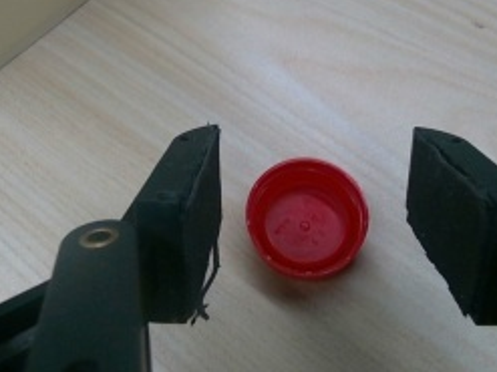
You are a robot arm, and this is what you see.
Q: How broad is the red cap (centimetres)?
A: 3.2 centimeters
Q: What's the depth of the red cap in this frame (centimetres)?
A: 12.7 centimeters
